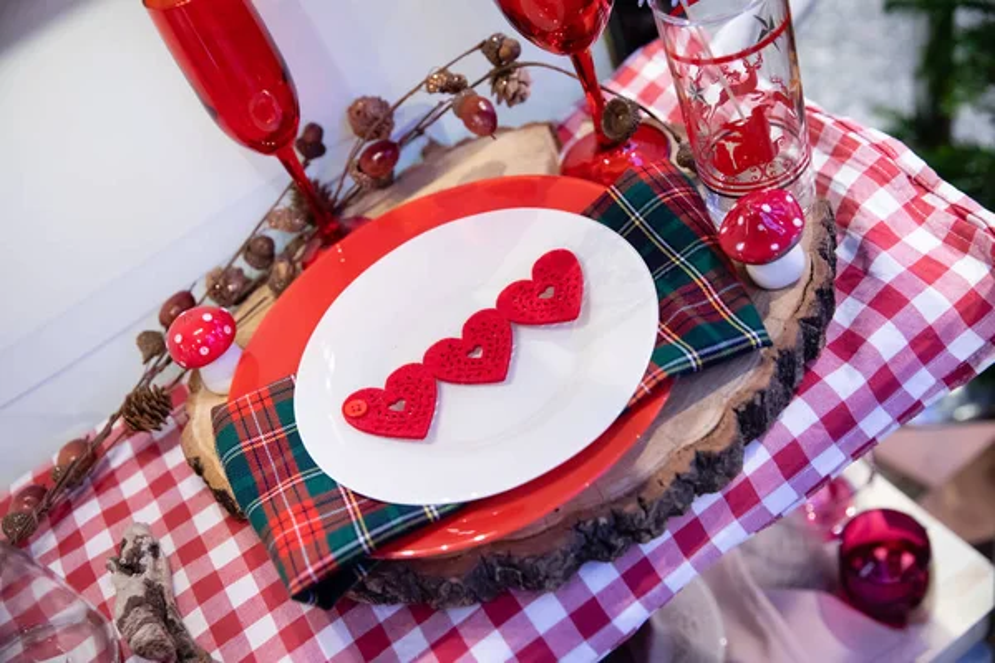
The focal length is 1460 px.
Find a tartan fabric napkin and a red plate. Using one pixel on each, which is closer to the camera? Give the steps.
Tartan fabric napkin: pixel (359, 522), depth ≈ 87.9 cm
Red plate: pixel (365, 252), depth ≈ 105.0 cm
Depths: 87.9 < 105.0
Closer to the camera: tartan fabric napkin
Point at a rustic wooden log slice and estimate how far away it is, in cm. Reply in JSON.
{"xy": [645, 473], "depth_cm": 89.8}
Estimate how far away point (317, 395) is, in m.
0.954
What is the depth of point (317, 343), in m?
0.985
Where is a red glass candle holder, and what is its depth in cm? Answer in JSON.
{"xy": [884, 564], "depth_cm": 110.3}
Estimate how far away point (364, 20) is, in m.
1.108
